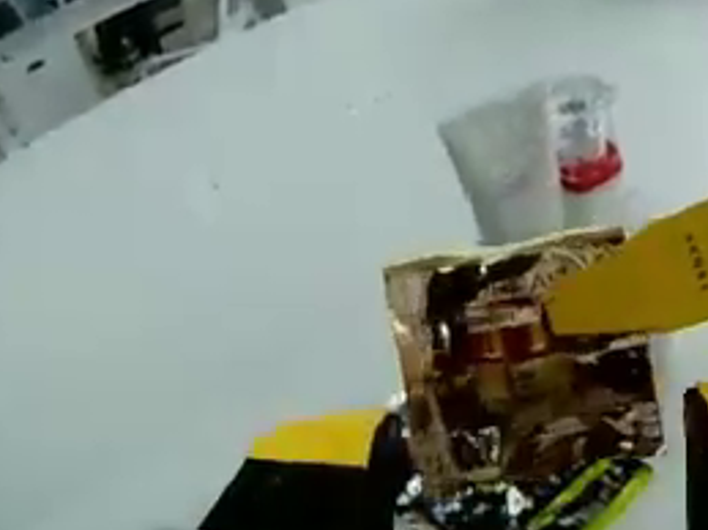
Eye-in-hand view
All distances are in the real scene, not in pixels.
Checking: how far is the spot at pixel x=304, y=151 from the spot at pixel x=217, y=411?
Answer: ~13.7 inches
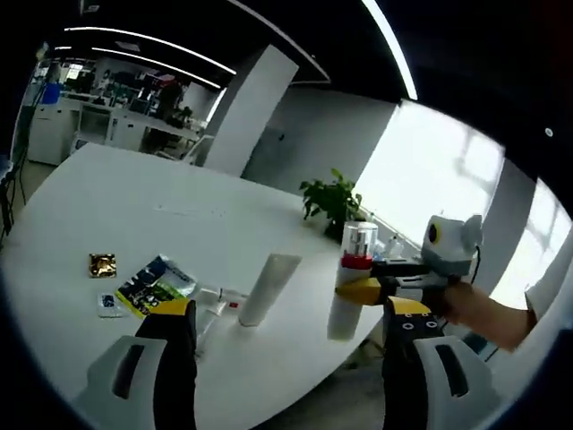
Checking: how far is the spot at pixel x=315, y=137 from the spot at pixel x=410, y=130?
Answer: ~62.2 inches
